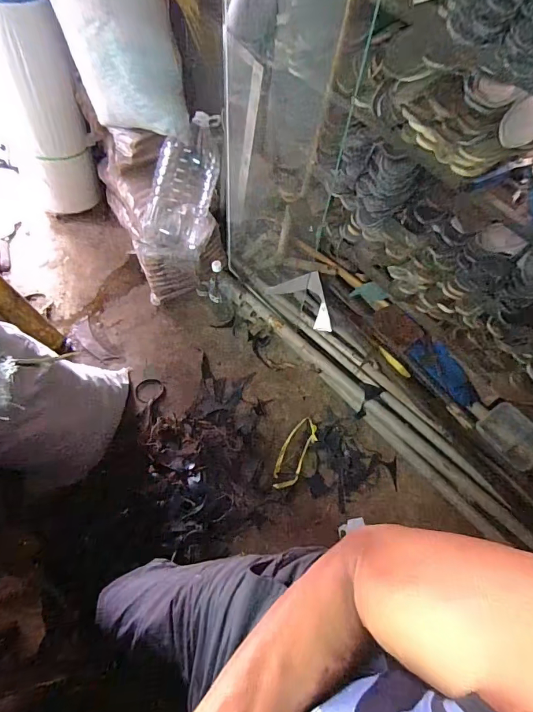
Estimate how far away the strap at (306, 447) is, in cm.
132.3
